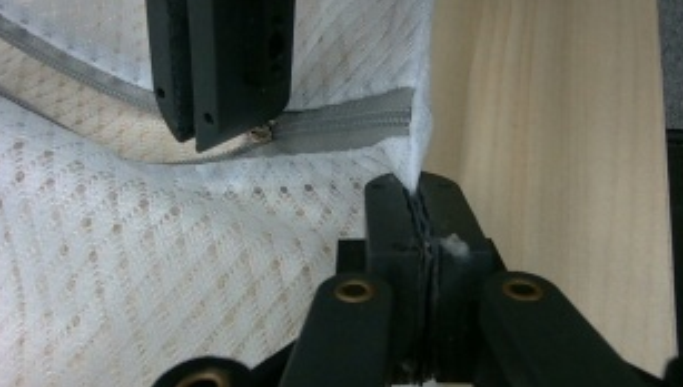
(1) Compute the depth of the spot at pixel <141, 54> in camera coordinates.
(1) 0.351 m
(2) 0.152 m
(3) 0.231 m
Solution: 2
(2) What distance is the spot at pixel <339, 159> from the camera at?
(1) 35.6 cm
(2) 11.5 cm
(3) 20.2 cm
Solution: 2
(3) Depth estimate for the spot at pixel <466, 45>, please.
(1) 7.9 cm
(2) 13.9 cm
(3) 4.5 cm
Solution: 2
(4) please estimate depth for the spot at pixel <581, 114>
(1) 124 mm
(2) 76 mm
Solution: 1
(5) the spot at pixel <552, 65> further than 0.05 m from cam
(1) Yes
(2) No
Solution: 1
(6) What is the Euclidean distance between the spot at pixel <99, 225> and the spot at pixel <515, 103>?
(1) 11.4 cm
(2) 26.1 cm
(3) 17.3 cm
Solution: 1
